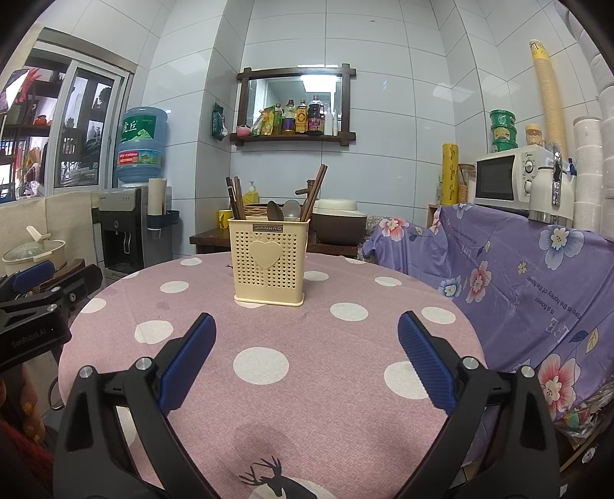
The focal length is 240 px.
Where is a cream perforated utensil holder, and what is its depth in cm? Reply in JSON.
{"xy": [268, 263], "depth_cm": 41.0}
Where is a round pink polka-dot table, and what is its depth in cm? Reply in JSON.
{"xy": [307, 384], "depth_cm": 23.2}
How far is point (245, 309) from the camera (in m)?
0.402
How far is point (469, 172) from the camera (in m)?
0.999
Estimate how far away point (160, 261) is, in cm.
104.9
